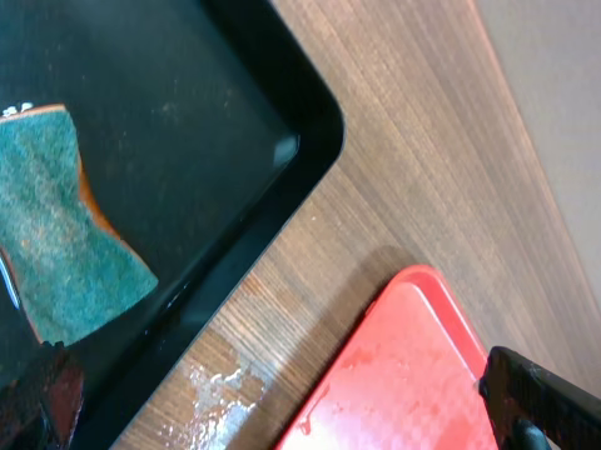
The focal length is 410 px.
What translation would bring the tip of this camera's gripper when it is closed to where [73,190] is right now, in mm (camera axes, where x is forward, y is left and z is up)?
(65, 87, 48)

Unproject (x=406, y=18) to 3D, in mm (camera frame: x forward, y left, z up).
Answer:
(331, -85, 168)

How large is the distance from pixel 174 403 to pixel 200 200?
11.1cm

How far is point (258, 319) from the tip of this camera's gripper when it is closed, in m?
0.157

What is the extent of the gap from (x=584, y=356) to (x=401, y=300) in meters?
0.400

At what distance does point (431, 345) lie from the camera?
34.8cm

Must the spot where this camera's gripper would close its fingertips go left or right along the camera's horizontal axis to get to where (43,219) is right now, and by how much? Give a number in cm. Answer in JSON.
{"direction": "left", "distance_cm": 9.4}

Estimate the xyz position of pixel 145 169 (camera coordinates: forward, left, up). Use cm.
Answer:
(20.2, 7.8, 2.8)

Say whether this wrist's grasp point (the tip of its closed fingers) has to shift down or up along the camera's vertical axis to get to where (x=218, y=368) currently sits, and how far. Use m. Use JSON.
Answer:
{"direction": "down", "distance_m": 0.049}

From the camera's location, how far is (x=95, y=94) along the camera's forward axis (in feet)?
0.615

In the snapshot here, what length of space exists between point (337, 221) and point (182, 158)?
120 millimetres

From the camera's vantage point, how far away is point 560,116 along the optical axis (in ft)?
1.407

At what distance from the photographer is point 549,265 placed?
19.30 inches

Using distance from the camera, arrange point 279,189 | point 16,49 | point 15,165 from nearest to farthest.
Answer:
point 15,165 → point 16,49 → point 279,189

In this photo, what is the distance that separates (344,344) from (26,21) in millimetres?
260

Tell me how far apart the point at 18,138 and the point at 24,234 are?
0.118 feet

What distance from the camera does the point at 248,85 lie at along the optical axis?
23.7 cm

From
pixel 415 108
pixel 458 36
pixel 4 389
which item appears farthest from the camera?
pixel 458 36

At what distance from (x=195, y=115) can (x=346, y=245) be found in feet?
0.453

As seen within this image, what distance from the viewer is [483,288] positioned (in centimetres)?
40.5

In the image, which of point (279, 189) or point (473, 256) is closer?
point (279, 189)

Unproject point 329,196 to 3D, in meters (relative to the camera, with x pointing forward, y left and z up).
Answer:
(0.283, -0.020, 0.019)

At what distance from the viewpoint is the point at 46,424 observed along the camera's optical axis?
0.267 ft

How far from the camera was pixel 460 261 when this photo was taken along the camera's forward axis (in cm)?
38.0

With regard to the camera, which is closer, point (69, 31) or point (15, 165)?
point (15, 165)

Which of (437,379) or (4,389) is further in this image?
(437,379)

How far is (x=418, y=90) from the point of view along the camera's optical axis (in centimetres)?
34.1
